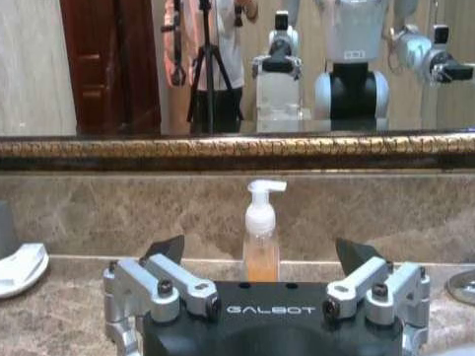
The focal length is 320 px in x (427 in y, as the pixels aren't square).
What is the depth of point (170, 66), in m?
1.540
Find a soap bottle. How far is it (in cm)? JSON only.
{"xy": [261, 249], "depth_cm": 43.0}
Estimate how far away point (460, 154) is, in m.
0.495
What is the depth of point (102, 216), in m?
0.571
